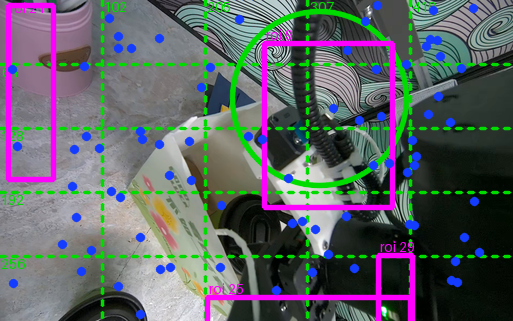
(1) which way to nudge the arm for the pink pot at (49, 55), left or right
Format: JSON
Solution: {"answer": "left"}
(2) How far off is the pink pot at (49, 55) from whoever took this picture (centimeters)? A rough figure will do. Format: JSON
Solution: {"answer_cm": 21}
